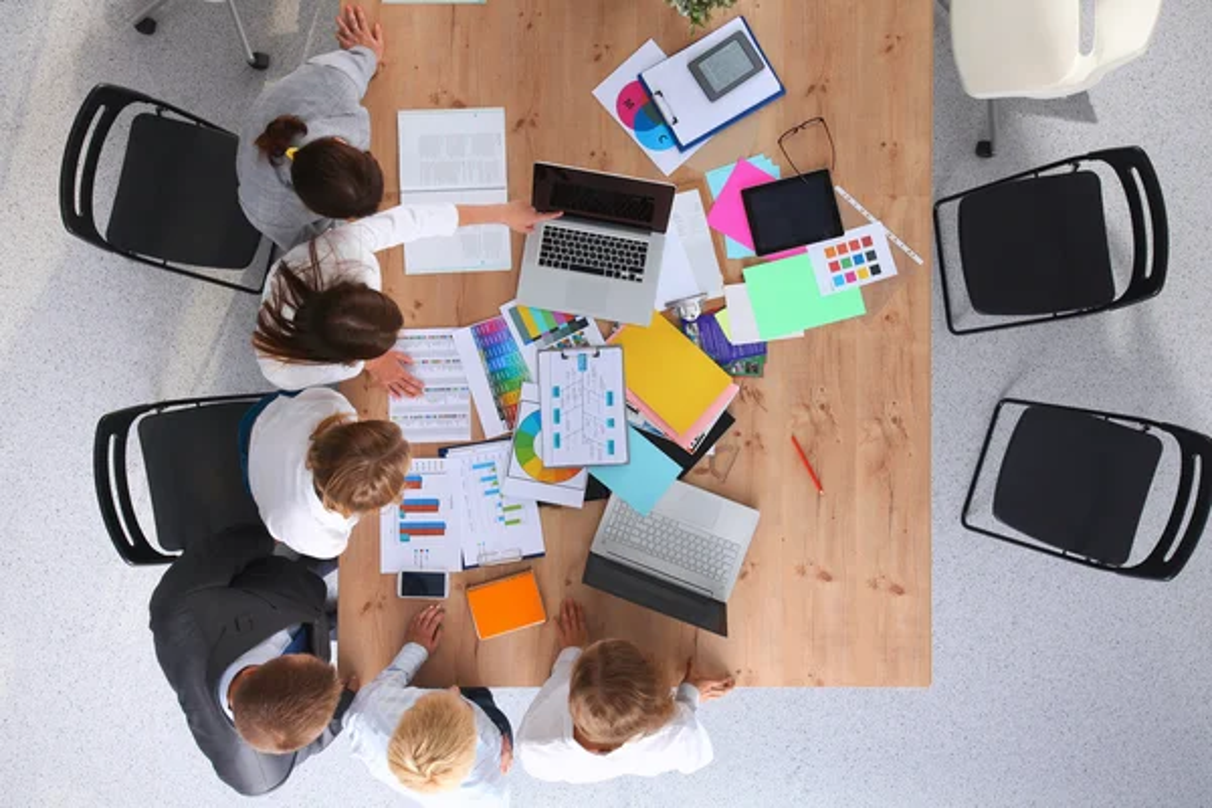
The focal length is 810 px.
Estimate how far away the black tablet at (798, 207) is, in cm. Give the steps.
Endpoints: (748, 224), (837, 202)
Actual size ≈ 20.0 cm
Size in pixels = √((837 - 748)² + (224 - 202)²) = 92 px
Distance from the camera = focal length · actual size / size in pixels = 810 · 20.0 / 92 = 176.1 cm
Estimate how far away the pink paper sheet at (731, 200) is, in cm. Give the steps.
Endpoints: (757, 165), (727, 239)
Actual size ≈ 17.4 cm
Size in pixels = √((757 - 727)² + (239 - 165)²) = 80 px
Distance from the camera = focal length · actual size / size in pixels = 810 · 17.4 / 80 = 176.2 cm
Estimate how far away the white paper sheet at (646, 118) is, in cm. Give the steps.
Endpoints: (620, 64), (697, 150)
Actual size ≈ 25.4 cm
Size in pixels = √((697 - 620)² + (150 - 64)²) = 115 px
Distance from the camera = focal length · actual size / size in pixels = 810 · 25.4 / 115 = 178.9 cm
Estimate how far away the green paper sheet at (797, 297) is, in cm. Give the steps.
Endpoints: (754, 317), (861, 289)
Actual size ≈ 23.9 cm
Size in pixels = √((861 - 754)² + (317 - 289)²) = 111 px
Distance from the camera = focal length · actual size / size in pixels = 810 · 23.9 / 111 = 174.4 cm
